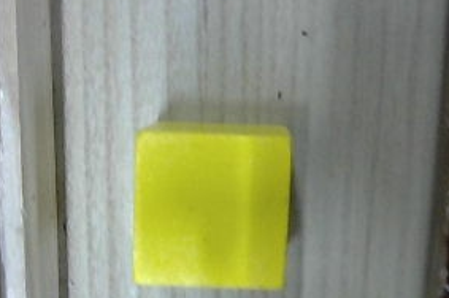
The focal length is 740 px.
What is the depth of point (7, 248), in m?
0.238
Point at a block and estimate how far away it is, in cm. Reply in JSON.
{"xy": [213, 206], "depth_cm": 23.1}
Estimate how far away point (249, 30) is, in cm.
27.3
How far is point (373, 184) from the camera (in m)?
0.284
